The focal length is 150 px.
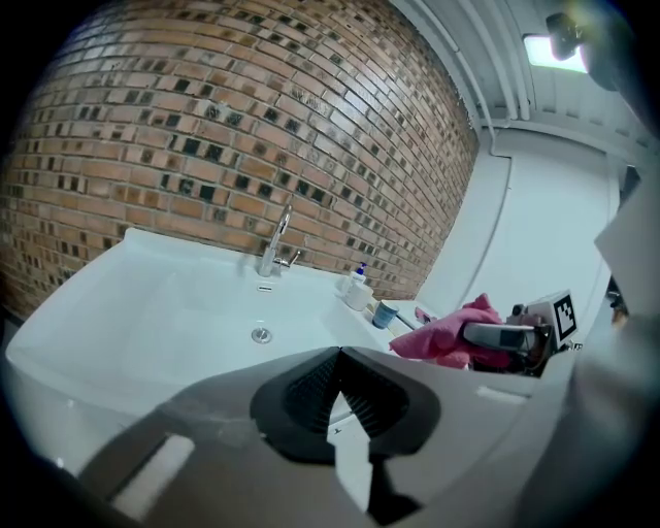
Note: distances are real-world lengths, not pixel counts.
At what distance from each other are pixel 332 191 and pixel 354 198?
111 mm

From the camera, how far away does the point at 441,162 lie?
2.627ft

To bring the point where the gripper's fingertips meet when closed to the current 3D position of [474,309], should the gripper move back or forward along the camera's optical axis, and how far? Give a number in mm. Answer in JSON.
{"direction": "forward", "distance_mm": 56}

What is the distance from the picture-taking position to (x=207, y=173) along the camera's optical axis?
0.360 metres

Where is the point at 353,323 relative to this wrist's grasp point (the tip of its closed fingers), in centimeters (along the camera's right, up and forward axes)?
(6.4, -15.3, 43.6)

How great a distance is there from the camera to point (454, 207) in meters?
1.087

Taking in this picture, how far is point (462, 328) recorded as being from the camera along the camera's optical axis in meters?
0.162

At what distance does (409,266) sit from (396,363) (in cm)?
113.8

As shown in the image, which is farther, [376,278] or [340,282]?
[376,278]

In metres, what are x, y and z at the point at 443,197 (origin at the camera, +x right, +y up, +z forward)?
(0.820, 0.516, 0.958)

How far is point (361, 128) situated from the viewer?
0.509 metres

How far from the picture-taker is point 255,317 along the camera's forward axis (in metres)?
0.478

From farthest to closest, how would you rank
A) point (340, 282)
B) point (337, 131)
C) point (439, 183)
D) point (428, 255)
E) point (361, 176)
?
point (428, 255)
point (439, 183)
point (340, 282)
point (361, 176)
point (337, 131)

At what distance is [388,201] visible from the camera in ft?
2.410

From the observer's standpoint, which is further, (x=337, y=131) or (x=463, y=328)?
(x=337, y=131)

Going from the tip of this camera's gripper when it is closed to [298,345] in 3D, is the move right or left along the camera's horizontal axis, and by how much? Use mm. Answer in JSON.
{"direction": "left", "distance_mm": 124}

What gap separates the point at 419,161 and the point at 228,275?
1.070 m

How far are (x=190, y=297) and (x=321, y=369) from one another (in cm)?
50.2

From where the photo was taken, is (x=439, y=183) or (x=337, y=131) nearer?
(x=337, y=131)

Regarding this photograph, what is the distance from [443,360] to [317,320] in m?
0.508

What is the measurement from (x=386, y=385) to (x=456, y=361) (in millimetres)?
174

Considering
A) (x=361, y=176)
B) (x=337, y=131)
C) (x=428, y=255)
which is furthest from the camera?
(x=428, y=255)

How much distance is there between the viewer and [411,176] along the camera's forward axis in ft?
2.422

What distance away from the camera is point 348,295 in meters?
0.625

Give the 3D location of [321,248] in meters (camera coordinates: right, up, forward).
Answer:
(-0.053, 0.082, 0.673)

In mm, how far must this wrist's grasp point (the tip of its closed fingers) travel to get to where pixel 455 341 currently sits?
168

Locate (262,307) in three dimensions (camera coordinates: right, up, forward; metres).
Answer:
(-0.241, -0.140, 0.493)
